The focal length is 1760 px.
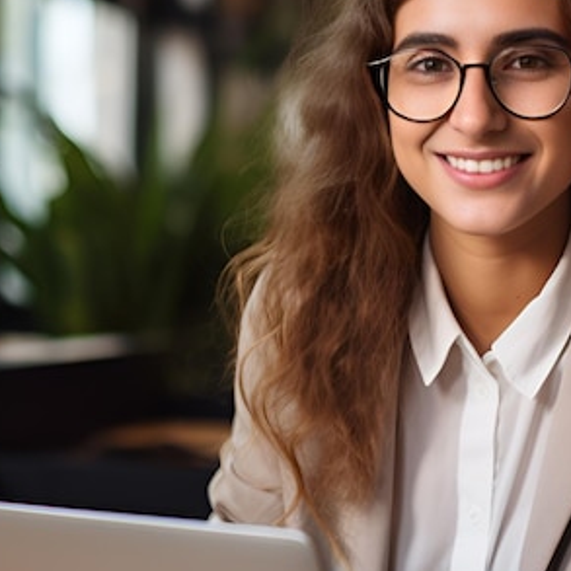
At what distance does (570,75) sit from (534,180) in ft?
0.36

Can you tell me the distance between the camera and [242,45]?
6981mm

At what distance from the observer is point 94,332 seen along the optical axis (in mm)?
4630

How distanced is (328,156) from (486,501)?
1.44 feet

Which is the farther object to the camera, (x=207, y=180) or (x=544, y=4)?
(x=207, y=180)

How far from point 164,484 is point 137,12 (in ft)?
12.1

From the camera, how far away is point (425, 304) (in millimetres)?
1820

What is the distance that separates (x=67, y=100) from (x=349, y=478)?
14.5 ft

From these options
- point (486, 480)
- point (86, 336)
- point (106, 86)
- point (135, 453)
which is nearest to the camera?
point (486, 480)

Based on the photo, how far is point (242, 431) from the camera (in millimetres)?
1836

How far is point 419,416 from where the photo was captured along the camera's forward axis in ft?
5.78

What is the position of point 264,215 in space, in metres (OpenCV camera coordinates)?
(-0.02, -0.08, 2.04)

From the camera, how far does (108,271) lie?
460cm

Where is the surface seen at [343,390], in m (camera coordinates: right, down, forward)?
(0.06, 0.10, 1.75)

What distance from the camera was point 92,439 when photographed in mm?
3570

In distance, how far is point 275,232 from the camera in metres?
1.95

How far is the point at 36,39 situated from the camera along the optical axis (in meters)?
5.71

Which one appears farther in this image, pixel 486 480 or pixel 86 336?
pixel 86 336

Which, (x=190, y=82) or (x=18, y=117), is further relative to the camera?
(x=190, y=82)

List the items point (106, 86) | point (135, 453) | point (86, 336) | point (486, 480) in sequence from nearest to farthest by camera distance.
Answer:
point (486, 480) < point (135, 453) < point (86, 336) < point (106, 86)

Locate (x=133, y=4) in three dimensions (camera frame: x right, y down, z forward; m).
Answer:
(-0.55, -1.02, 6.44)

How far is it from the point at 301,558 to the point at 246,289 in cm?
99

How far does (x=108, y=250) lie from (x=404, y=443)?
114 inches
